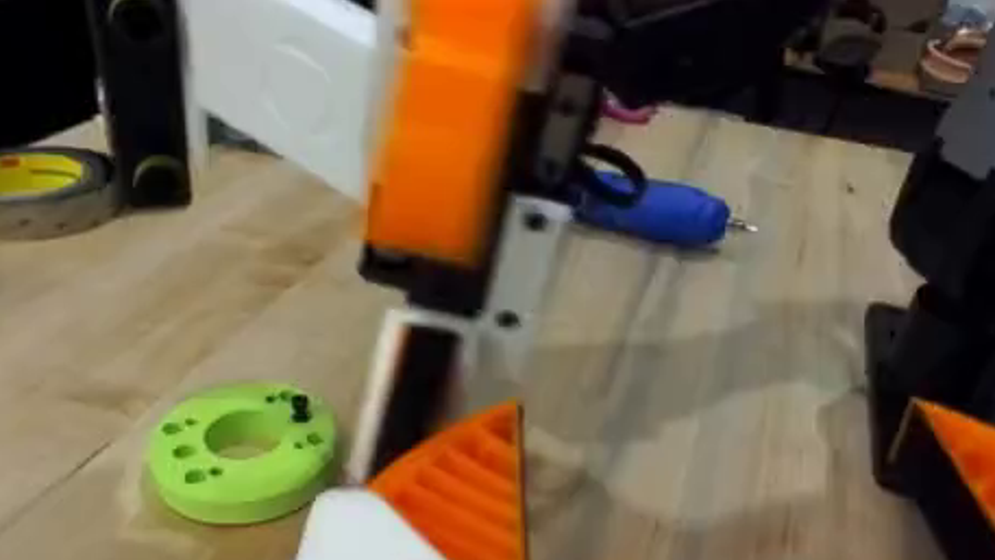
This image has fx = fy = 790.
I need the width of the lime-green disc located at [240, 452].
About 8.4 centimeters across.
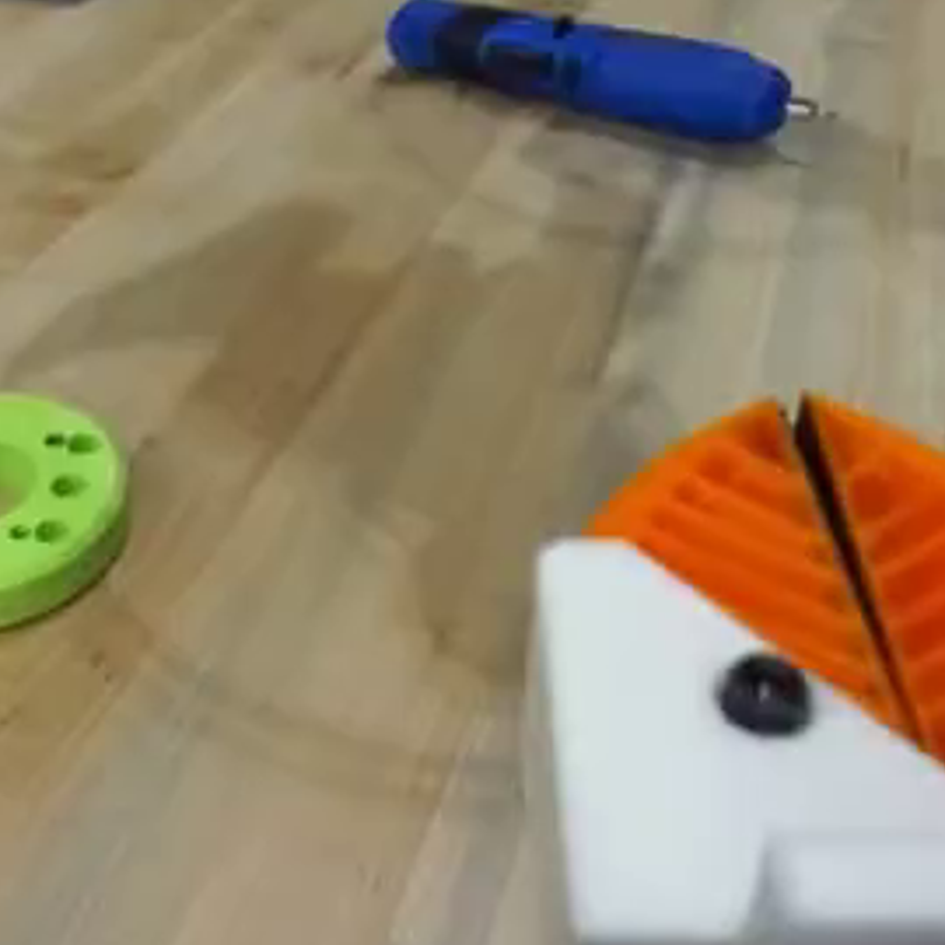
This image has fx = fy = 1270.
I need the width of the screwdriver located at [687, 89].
About 4.1 centimeters across.
